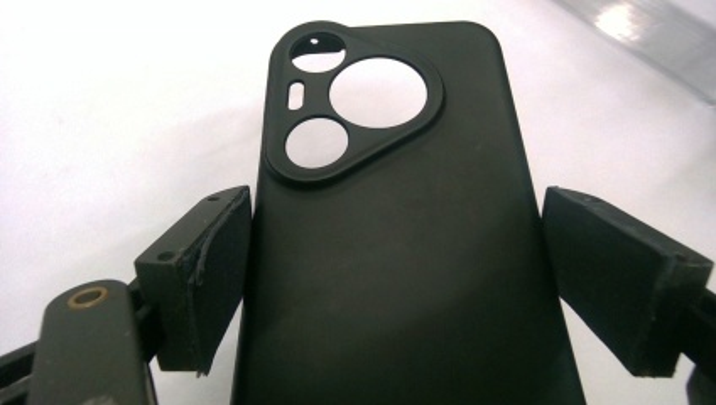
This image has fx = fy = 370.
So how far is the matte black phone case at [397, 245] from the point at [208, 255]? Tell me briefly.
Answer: Best guess: 4.3 cm.
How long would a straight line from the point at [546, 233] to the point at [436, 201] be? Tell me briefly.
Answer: About 2.8 cm.
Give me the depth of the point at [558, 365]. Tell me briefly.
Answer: Roughly 7.8 cm from the viewpoint.
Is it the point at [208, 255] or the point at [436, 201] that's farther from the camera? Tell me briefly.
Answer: That would be the point at [436, 201].
